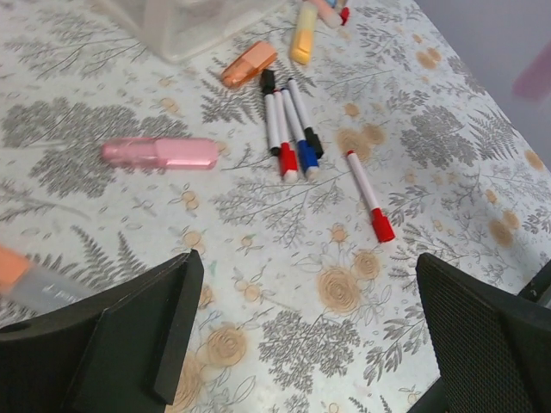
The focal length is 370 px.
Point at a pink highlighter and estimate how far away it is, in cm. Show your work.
Location: (134, 152)
Edge pixels: (102, 153), (218, 153)
Span in the image = 218 - 102 = 116 px
Physical span: about 8.6 cm
Depth = focal length * physical span / span in the image = 370 * 8.6 / 116 = 27.4 cm
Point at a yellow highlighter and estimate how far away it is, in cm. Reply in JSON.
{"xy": [301, 46], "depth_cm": 43.0}
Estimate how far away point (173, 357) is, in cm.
11.8
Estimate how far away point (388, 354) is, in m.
0.308
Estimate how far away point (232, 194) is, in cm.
31.3
